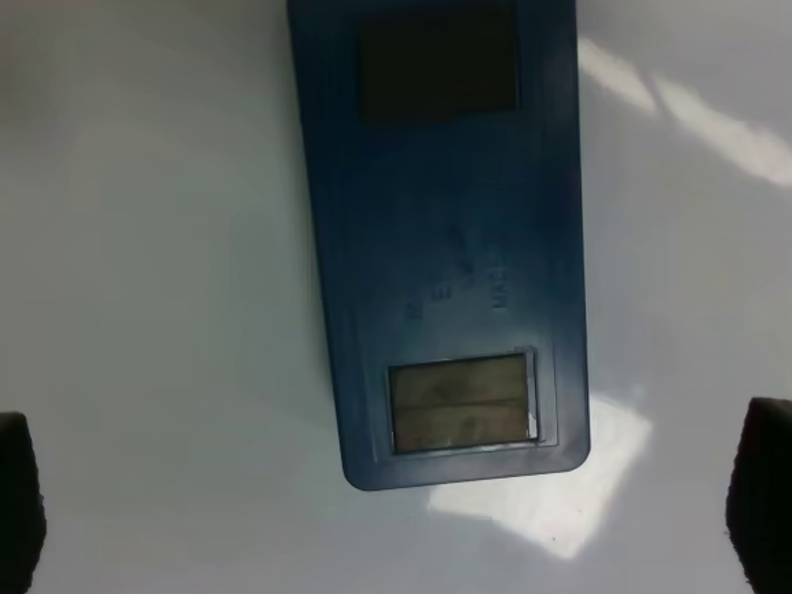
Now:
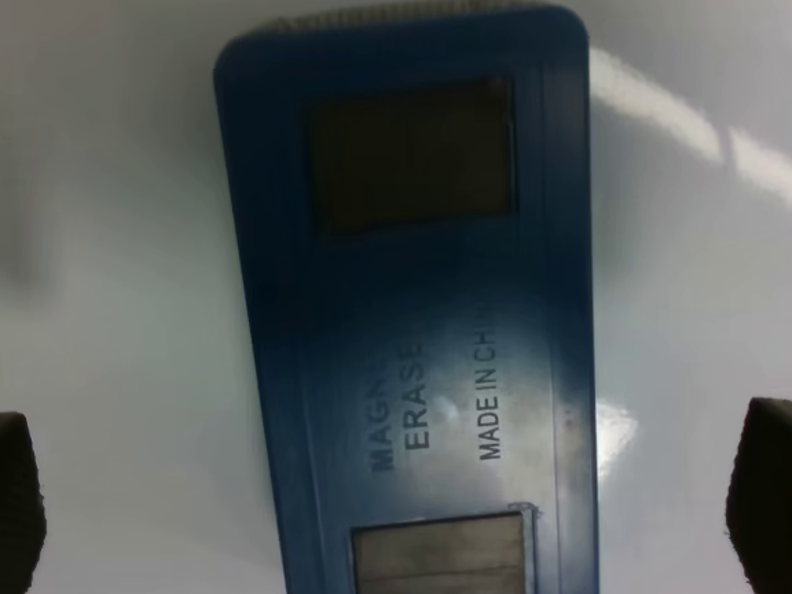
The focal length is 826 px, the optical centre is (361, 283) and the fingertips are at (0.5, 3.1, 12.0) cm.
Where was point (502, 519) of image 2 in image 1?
[509, 359]
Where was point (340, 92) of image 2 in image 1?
[384, 10]
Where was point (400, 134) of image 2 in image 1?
[429, 43]
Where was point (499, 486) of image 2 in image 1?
[507, 331]
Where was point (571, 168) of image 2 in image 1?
[563, 76]
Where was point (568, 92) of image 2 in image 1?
[560, 9]
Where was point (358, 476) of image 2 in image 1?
[394, 322]
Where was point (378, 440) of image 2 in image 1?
[410, 293]
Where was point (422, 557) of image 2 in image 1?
[445, 390]
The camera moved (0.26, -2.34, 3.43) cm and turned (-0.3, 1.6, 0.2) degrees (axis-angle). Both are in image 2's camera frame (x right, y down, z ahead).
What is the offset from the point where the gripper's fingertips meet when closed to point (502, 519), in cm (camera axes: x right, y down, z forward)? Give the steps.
Same point in image 1: (509, 359)
Lens distortion: small
Without the rotation = (509, 359) rotated by (0.3, -1.6, -0.2) degrees = (485, 354)
Shift in y = 354 - 519 = -165 px
Pixels from centre = 354 - 283 = 71 px
Depth = (focal length * move down - pixels from centre * move ahead) / shift = (826 * (-2.34) - 71 * 3.43) / (-165) = (-1932.84 - 243.53) / (-165) = -2176.37 / (-165) = 13.2 cm
Right of the camera = (x - centre x) * depth / focal length = (502 - 361) * 13.2 / 826 = 2.3 cm
Down from the camera = (y - centre y) * depth / focal length = (519 - 283) * 13.2 / 826 = 3.8 cm
From the fingertips = (right, down, depth) - fingertips = (2.3, 3.8, 13.2) - (0.5, 3.1, 12.0) = (1.8, 0.7, 1.2) cm
Between the fingers? maybe
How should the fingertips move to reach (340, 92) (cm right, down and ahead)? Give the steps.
Same point in image 1: (384, 10)
Lens distortion: small
Without the rotation = (384, 10) rotated by (0.3, -1.6, -0.2) degrees = (360, 5)
Shift in y = 5 - 92 = -87 px
Pixels from centre = 5 - 283 = -278 px
Depth = (focal length * move down - pixels from centre * move ahead) / shift = (826 * (-2.34) - (-278) * 3.43) / (-87) = (-1932.84 - (-953.54)) / (-87) = -979.3 / (-87) = 11.3 cm
Right of the camera = (x - centre x) * depth / focal length = (340 - 361) * 11.3 / 826 = -0.3 cm
Down from the camera = (y - centre y) * depth / focal length = (92 - 283) * 11.3 / 826 = -2.6 cm
From the fingertips = (right, down, depth) - fingertips = (-0.3, -2.6, 11.3) - (0.5, 3.1, 12.0) = (-0.8, -5.7, -0.7) cm
Between the fingers? no
